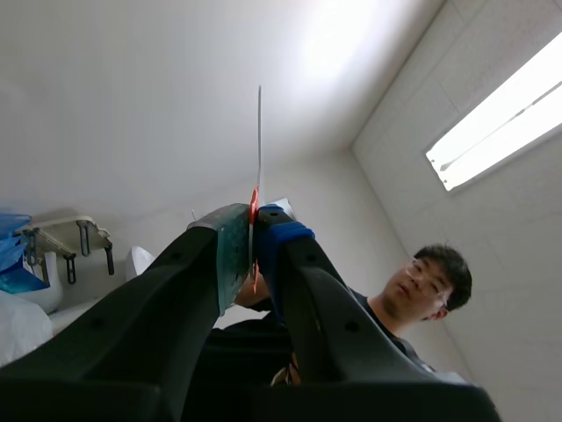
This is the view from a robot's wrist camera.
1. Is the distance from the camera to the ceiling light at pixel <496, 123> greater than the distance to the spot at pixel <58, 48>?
Yep
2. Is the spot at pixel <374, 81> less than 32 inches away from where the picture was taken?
Nope
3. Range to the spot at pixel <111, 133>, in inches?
56.0 inches
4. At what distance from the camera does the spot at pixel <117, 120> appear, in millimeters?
1372 millimeters
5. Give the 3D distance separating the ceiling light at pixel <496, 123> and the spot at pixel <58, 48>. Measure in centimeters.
164.7 centimeters
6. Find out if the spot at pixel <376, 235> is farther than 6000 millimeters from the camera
Nope
